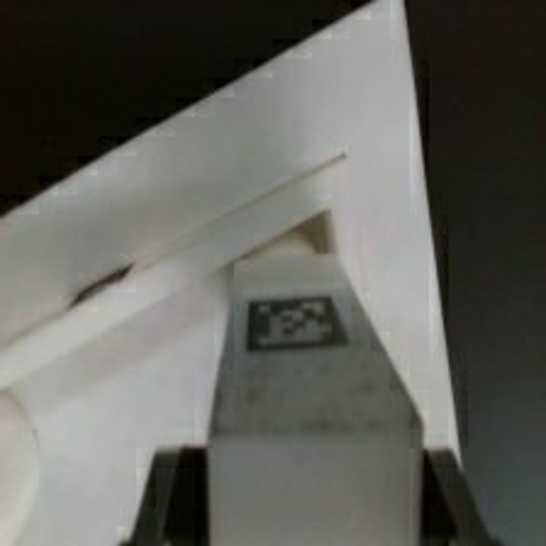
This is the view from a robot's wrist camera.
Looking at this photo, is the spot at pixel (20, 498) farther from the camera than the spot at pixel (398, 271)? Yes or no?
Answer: yes
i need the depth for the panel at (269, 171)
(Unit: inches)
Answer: 4.3 inches, roughly.
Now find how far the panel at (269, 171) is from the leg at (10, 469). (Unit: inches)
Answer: roughly 4.4 inches
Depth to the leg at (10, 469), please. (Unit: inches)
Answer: 5.4 inches, roughly.
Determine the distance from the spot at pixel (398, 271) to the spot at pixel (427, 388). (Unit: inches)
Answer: That's roughly 0.9 inches.
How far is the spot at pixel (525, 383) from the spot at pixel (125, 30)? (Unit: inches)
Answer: Looks like 6.3 inches.
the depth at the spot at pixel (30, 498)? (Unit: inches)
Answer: Estimated at 5.5 inches.
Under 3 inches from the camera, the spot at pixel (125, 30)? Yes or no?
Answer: no
